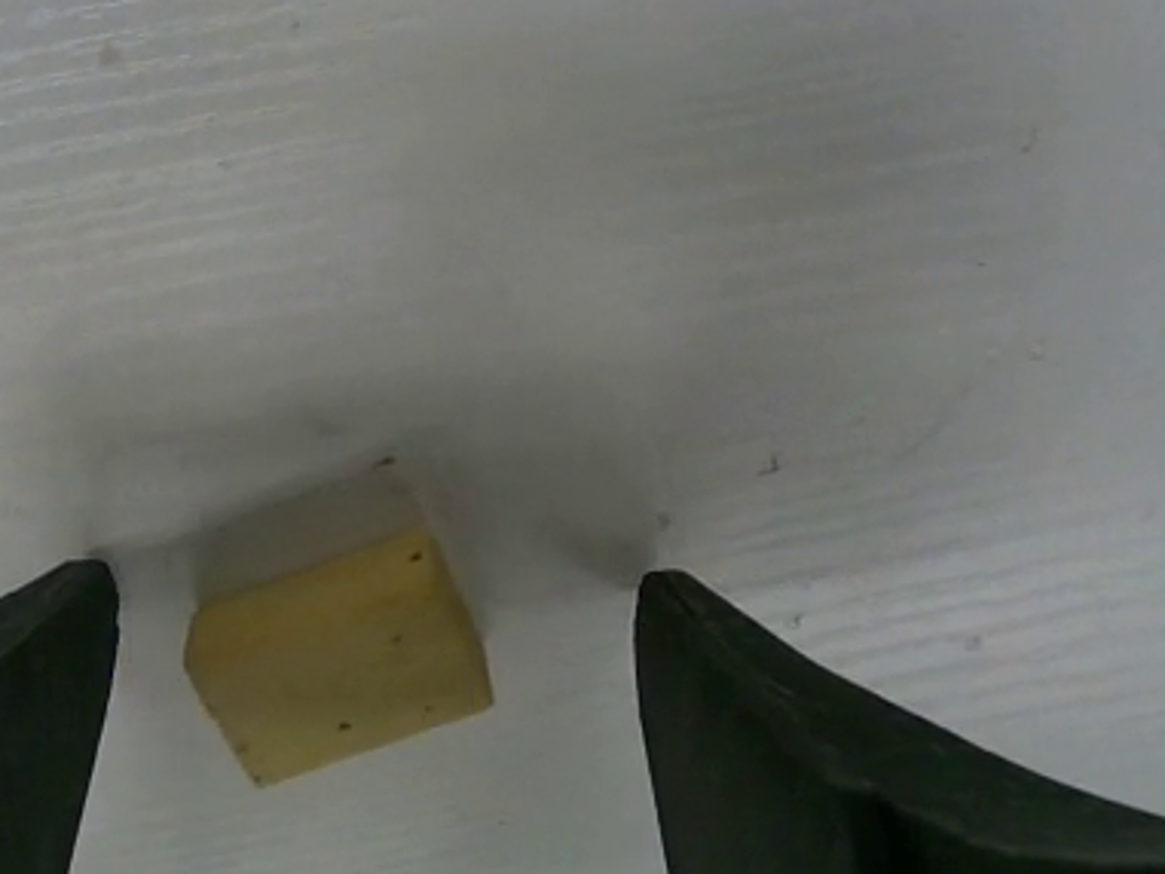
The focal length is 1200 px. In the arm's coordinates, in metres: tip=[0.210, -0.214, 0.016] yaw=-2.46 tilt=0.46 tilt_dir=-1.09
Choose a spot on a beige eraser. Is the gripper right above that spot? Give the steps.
Beige eraser: at (319, 664)
Going straight down, the gripper lands at: (368, 588)
Error right in the image ≈ -0.007 m
Error up in the image ≈ -0.004 m
Image right, in the arm's axes = (cos(yaw), sin(yaw)) = (cos(-2.46), sin(-2.46)) = (-0.777, -0.630)
Image up, in the arm's axes = (-sin(yaw), cos(yaw)) = (0.630, -0.777)
Move = error right · image right + error up · image up = -0.007 · (-0.777, -0.630) + (-0.004) · (0.630, -0.777) = (0.003, 0.008) m
New position = tip + move = (0.210, -0.214) + (0.003, 0.008) = (0.213, -0.206) m
Distance to move = √(0.003² + 0.008²) = 0.009 m
Lined up (within 0.02 m)? 0.009 < 0.02, so yes
